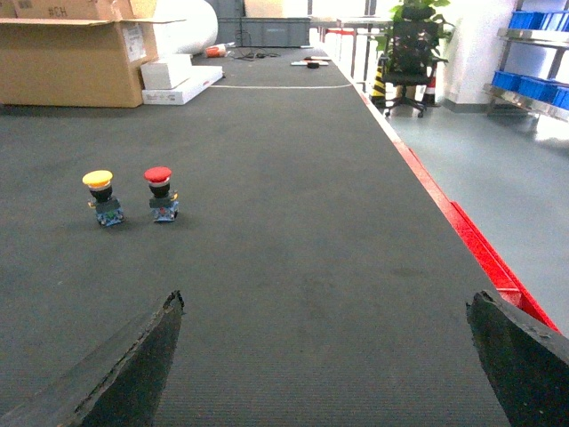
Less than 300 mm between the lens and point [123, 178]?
No.

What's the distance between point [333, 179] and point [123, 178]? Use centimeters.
40.6 cm.

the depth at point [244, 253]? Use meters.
0.480 m.

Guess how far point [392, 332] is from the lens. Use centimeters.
36.7 cm.

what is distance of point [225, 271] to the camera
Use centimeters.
44.6 cm.

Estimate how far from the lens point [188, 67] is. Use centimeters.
133.5 cm.

